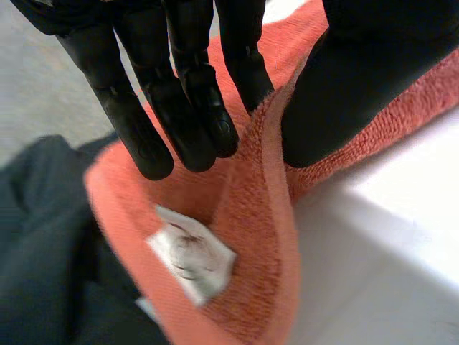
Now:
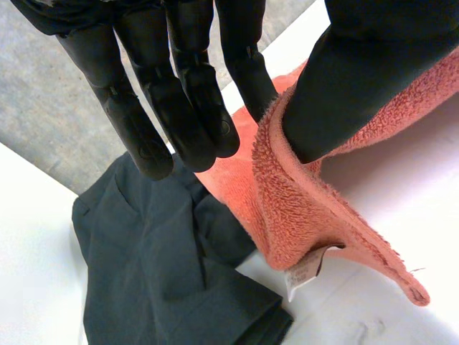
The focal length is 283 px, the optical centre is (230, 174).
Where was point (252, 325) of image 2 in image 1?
out of view
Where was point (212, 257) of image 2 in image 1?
[107, 282]
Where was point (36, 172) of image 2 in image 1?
out of view
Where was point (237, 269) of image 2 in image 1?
[142, 301]
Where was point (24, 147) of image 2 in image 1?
out of view
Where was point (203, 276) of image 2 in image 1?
[73, 318]
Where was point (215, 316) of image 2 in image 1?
out of view
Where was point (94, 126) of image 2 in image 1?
[8, 109]
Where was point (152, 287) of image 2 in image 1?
out of view
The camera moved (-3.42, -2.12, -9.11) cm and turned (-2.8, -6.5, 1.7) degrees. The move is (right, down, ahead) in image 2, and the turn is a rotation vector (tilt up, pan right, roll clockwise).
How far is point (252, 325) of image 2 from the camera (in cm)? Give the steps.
In image 1: out of view, so can't triangulate
Estimated depth ~ 20.1 cm
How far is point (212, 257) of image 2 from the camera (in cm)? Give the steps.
In image 1: (107, 282)
Lens distortion: small
Without the rotation = (107, 282) rotated by (2.8, 6.5, -1.7) degrees = (148, 265)
Parallax in x = 148 - 212 = -64 px
Pixels from centre = 148 - 230 = -82 px
Depth = (focal length * move right - pixels from centre * move ahead) / parallax = (283 * (-3.42) - (-82) * (-9.11)) / (-64) = (-967.86 - 747.02) / (-64) = -1714.88 / (-64) = 26.8 cm
